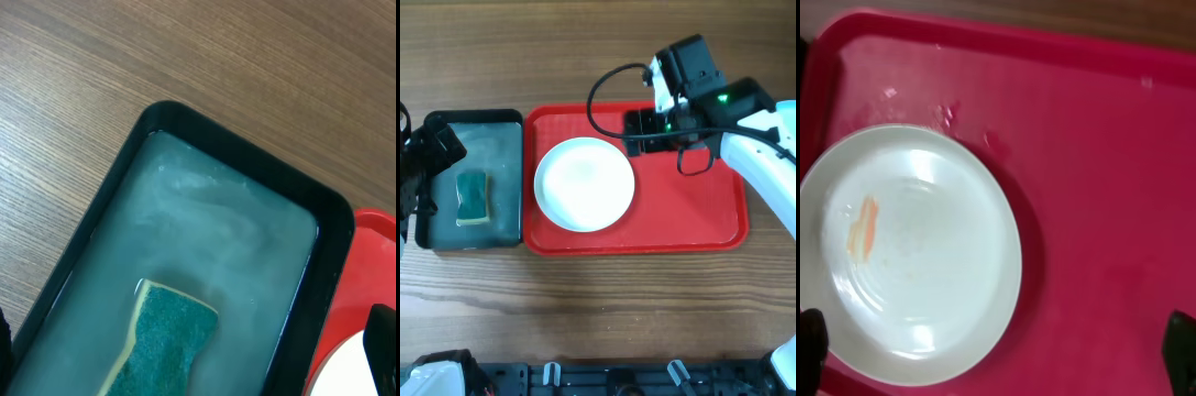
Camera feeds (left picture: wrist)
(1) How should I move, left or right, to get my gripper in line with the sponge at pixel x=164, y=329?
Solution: left
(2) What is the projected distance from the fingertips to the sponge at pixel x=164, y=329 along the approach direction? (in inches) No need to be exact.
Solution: 4
